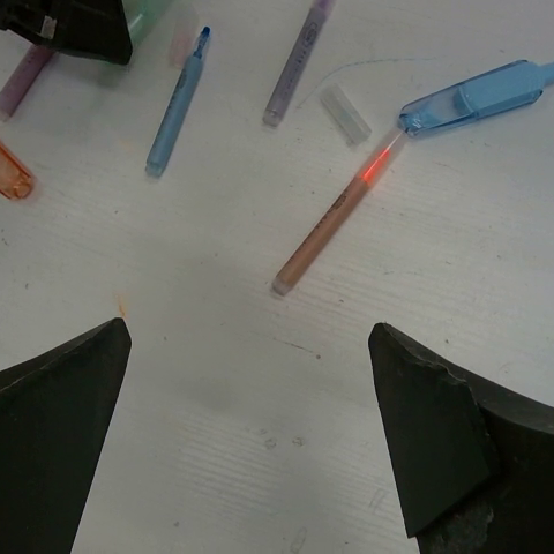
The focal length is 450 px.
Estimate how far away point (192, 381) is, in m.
0.261
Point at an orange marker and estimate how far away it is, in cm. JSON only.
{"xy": [390, 144], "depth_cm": 27.1}
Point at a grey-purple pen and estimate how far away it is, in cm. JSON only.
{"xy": [319, 20], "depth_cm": 29.0}
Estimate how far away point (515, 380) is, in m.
0.247
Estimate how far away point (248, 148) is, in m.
0.283
